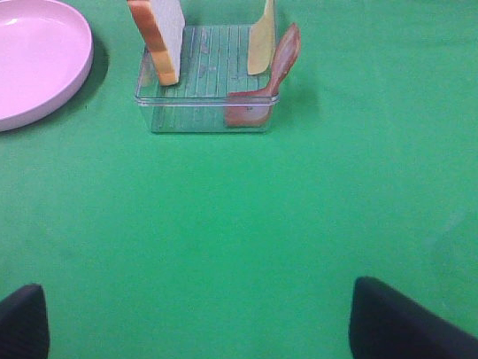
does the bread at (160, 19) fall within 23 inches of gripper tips Yes
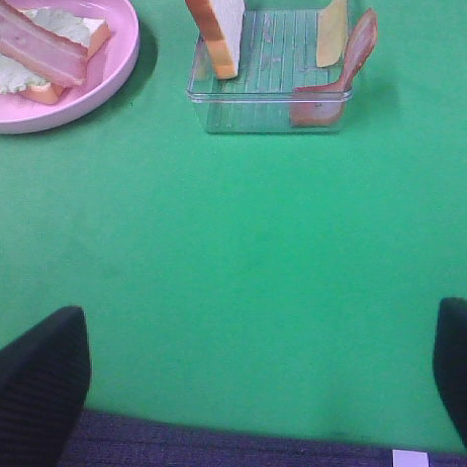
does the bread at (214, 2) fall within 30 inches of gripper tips Yes
